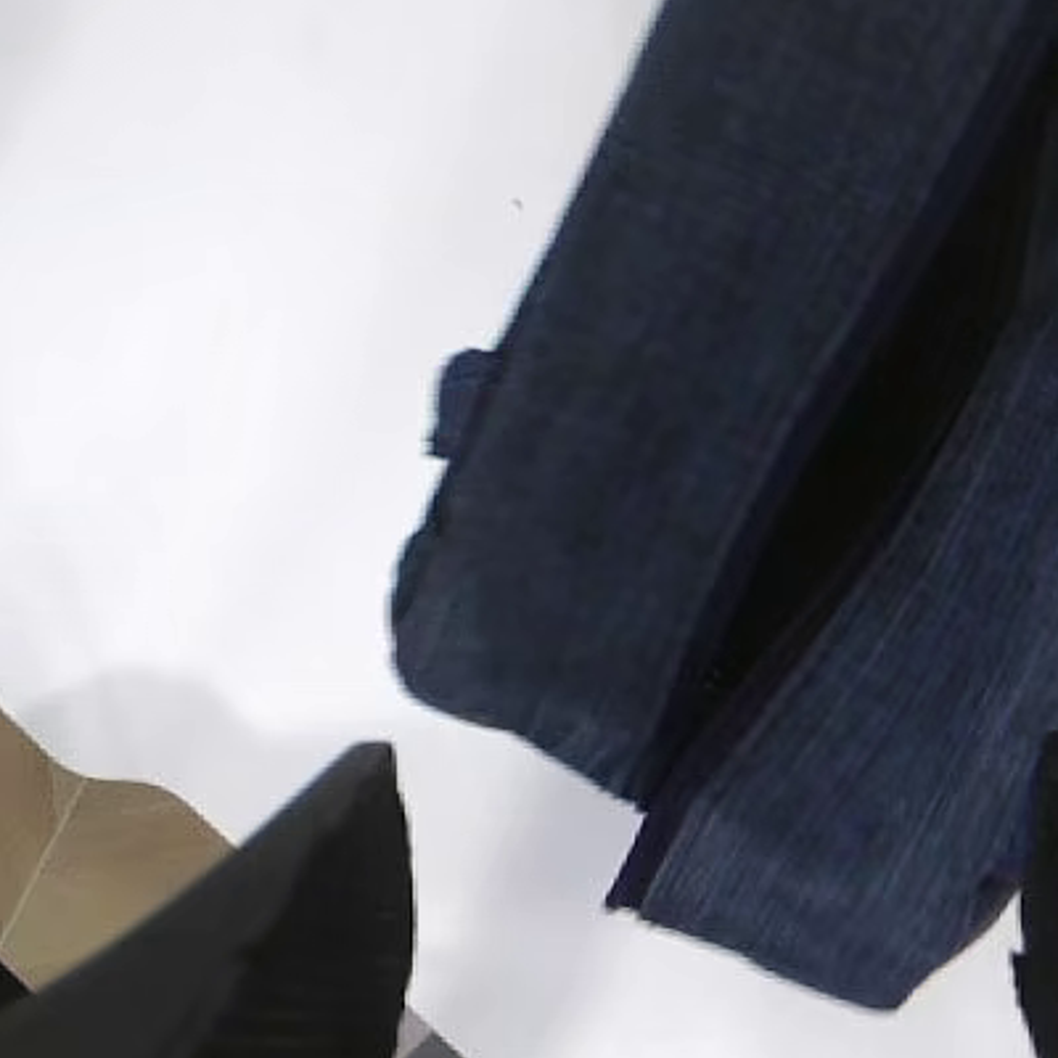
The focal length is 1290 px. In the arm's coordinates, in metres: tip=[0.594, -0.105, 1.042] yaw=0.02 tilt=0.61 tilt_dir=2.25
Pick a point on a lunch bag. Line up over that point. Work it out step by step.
Lunch bag: pixel (927, 390)
Where the gripper would land: (916, 741)
Offset right in the picture: about 0.003 m
Offset up in the picture: about 0.054 m
Picture right, in the arm's axes = (cos(yaw), sin(yaw)) = (cos(0.02), sin(0.02)) = (1.000, 0.020)
Picture up, in the arm's axes = (-sin(yaw), cos(yaw)) = (-0.020, 1.000)
Move = offset right * picture right + offset up * picture up = 0.003 * (1.000, 0.020) + 0.054 * (-0.020, 1.000) = (0.002, 0.054) m
New position = tip + move = (0.594, -0.105) + (0.002, 0.054) = (0.596, -0.051) m
Length of the move = sqrt(0.002^2 + 0.054^2) = 0.054 m
Lined up to begin with (within 0.02 m)? 0.054 >= 0.02, so no
